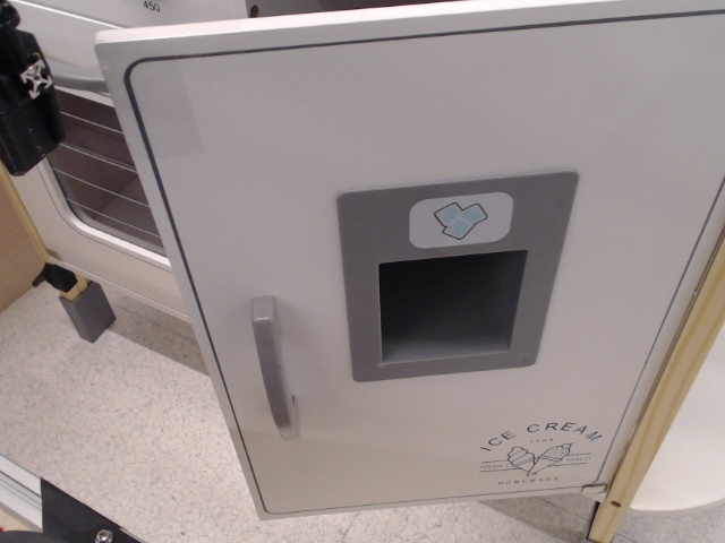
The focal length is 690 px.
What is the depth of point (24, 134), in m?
0.26
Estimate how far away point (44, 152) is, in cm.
27.3
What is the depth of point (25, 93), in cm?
23.6
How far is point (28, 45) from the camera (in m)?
0.24
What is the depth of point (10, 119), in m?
0.24
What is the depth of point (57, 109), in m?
0.26
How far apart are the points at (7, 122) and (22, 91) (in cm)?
1.4
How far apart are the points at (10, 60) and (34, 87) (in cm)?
1.1
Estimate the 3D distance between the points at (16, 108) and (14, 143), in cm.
1.4
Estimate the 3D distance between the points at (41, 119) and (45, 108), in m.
0.005
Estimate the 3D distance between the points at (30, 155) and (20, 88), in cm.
3.9
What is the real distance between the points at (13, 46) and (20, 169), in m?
0.05
